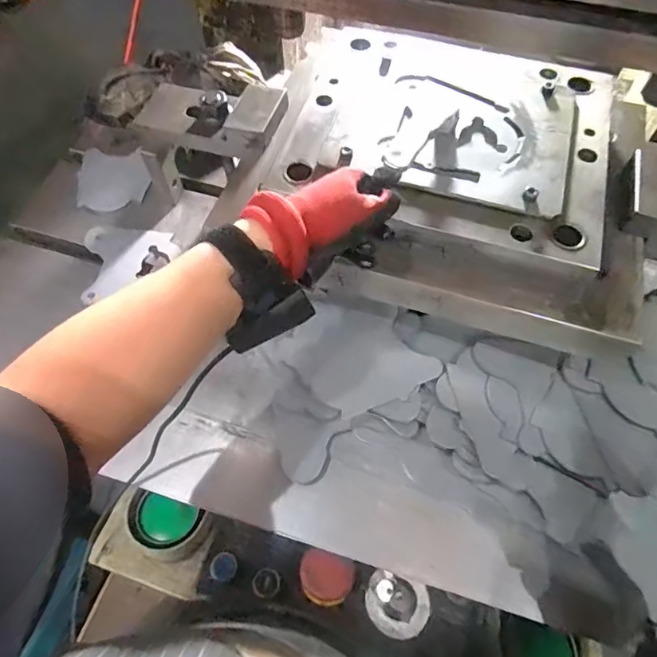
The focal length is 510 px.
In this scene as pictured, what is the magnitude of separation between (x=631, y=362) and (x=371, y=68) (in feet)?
1.464

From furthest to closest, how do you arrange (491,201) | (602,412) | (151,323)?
(602,412) → (491,201) → (151,323)

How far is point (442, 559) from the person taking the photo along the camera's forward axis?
21.28 inches

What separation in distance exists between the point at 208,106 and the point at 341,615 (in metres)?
0.597

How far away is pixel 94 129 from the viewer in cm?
79.4

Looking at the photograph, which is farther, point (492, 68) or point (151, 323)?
point (492, 68)

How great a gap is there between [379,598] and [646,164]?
1.768 feet

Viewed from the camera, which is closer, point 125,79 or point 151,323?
point 151,323

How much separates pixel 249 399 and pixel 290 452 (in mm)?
78

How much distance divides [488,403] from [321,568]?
0.840 ft

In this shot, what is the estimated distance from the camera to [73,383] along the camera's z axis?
0.293m

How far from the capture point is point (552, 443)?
52.5cm

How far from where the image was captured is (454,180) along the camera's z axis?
48.5 cm

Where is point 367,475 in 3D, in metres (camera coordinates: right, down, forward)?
(0.042, 0.158, 0.564)

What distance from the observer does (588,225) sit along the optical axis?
46.8cm

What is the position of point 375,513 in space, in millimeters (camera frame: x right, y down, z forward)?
(49, 195, 556)

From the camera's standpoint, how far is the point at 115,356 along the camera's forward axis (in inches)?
12.05

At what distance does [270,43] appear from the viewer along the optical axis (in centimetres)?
85.9

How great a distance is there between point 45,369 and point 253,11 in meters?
0.776

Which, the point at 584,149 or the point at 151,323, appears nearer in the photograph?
the point at 151,323

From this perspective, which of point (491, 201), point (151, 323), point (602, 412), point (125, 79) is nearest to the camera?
point (151, 323)

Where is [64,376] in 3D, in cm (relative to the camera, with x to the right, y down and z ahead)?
(-15.1, 2.7, 28.9)

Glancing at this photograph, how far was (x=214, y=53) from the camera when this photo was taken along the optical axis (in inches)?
29.44
